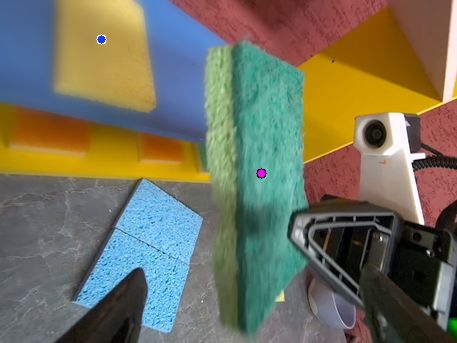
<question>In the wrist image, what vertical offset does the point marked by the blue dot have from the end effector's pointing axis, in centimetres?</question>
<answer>up 7.3</answer>
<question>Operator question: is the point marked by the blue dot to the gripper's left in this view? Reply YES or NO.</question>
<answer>YES</answer>
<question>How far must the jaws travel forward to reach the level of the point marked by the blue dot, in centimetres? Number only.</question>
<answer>16.4</answer>
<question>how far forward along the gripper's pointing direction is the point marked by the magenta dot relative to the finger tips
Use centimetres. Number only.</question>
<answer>2.7</answer>
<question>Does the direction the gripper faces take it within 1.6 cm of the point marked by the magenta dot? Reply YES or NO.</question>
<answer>NO</answer>
